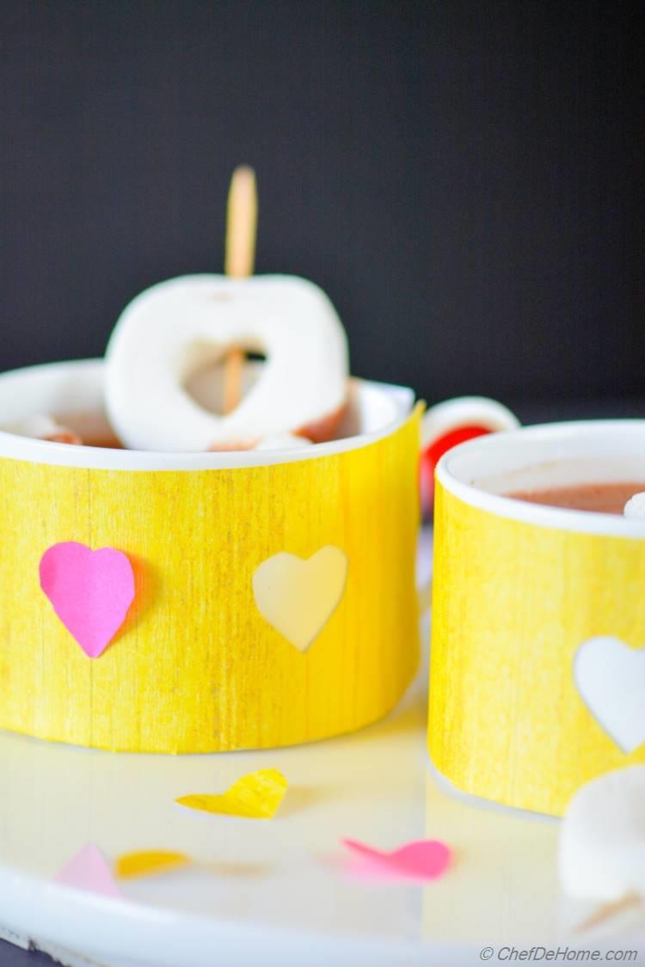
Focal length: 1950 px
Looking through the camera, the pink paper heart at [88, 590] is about 34.0 cm away.
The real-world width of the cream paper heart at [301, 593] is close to 1.8 cm.
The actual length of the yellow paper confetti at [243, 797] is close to 1.8 cm.
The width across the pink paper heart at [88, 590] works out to 1.9 cm.
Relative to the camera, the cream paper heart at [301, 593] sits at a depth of 34.3 cm.
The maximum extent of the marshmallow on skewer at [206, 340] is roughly 4.8 cm.
